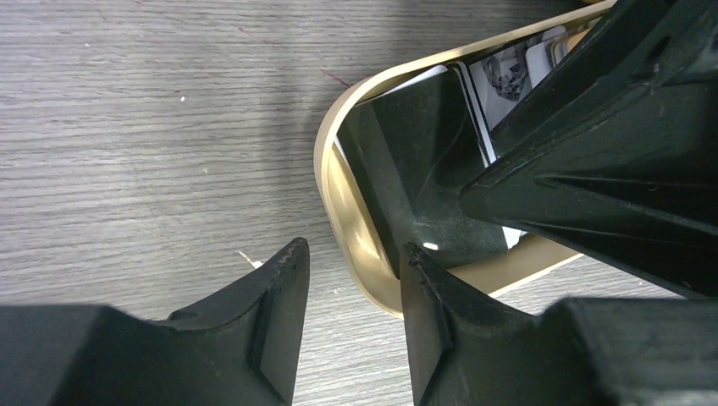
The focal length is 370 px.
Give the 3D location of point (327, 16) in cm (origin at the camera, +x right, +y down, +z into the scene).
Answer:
(-1.3, -8.0, 15.3)

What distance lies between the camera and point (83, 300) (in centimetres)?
15.7

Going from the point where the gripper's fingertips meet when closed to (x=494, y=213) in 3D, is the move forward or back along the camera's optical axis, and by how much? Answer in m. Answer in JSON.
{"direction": "back", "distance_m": 0.021}

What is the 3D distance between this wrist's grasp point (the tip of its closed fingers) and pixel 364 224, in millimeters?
16

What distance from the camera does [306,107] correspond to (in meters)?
0.160

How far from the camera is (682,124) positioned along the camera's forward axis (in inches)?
3.10

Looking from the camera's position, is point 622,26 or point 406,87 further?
point 406,87

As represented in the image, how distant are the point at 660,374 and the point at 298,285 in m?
0.100

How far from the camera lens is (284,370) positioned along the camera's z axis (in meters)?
0.098

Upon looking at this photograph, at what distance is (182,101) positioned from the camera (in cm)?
14.8

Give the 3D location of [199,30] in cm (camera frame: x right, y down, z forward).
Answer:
(-6.3, -6.9, 14.3)

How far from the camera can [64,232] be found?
14.9 cm

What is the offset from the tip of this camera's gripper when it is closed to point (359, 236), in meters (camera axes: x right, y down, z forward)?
(0.003, -0.004, 0.011)

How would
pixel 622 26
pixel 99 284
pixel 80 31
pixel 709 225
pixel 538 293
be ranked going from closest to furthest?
pixel 709 225
pixel 622 26
pixel 80 31
pixel 99 284
pixel 538 293

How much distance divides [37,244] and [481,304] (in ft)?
0.565

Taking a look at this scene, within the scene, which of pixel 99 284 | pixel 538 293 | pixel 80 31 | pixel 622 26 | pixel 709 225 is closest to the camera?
pixel 709 225

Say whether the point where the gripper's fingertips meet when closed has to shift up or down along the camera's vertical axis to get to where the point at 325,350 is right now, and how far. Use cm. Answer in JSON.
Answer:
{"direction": "down", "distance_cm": 5.9}

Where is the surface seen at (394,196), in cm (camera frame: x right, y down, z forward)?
(1.5, -0.4, 15.4)

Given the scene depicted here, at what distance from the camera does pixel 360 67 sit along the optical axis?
0.161 meters

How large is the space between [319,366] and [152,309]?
0.087 m

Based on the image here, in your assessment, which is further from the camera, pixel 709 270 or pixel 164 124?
pixel 164 124

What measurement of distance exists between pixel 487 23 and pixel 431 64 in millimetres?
67

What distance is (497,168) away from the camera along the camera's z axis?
0.116 m

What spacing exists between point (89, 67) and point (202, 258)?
0.088 m

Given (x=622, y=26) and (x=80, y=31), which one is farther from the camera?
(x=80, y=31)

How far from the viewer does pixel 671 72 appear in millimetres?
66

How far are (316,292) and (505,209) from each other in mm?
101
